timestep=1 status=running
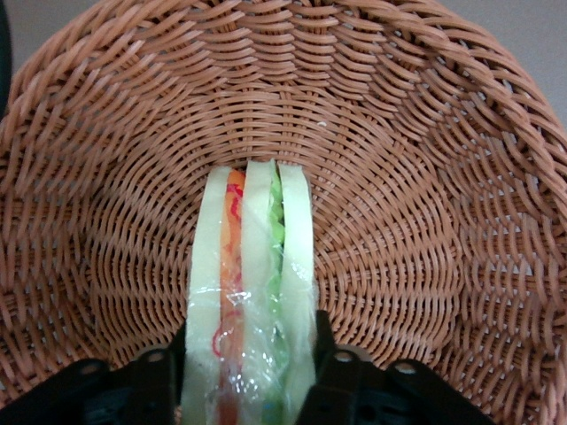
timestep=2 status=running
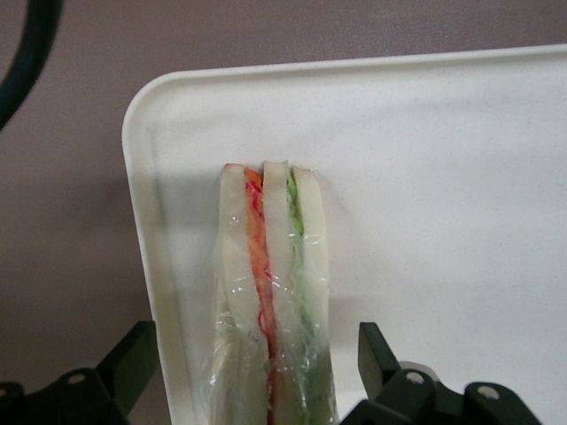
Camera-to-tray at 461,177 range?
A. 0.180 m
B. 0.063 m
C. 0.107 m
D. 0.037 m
A. 0.180 m
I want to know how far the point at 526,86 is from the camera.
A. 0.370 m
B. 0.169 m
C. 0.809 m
B. 0.169 m
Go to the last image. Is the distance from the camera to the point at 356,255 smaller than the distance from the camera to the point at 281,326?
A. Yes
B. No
B. No
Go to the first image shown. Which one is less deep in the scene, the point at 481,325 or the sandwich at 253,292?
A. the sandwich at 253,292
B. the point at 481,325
A. the sandwich at 253,292
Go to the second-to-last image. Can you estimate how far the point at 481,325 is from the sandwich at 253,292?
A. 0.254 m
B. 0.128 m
B. 0.128 m
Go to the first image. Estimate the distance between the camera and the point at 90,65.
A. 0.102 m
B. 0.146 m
B. 0.146 m
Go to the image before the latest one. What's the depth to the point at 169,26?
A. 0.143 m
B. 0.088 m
A. 0.143 m
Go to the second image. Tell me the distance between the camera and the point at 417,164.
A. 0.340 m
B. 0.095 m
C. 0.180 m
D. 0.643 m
C. 0.180 m
